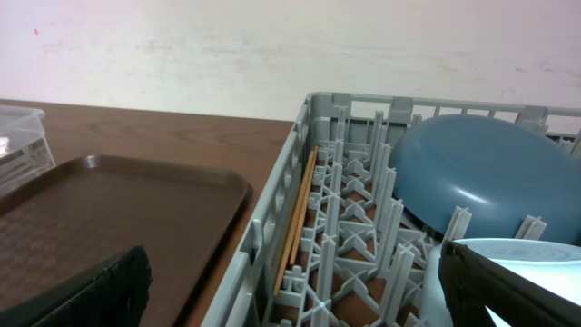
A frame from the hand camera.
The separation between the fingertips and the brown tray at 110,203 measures 37.3 cm.
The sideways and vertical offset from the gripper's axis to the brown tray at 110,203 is 23.5 cm left and 13.8 cm down.
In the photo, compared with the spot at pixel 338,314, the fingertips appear higher.
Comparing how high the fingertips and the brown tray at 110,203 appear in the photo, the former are lower.
